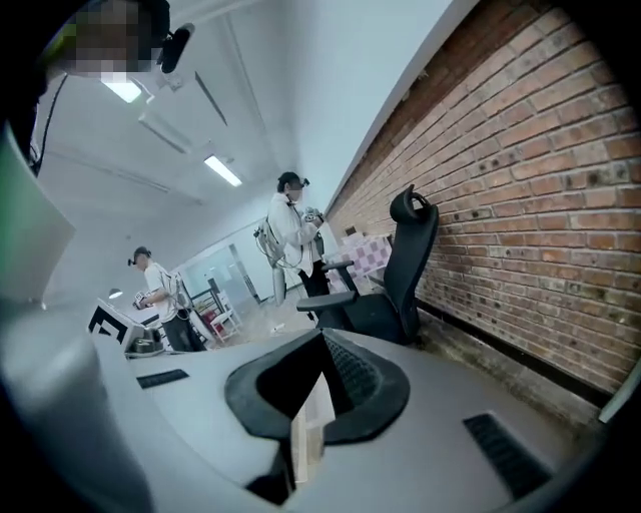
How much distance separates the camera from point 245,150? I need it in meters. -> 2.49
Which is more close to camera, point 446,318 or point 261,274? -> point 446,318
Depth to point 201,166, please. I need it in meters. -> 2.35
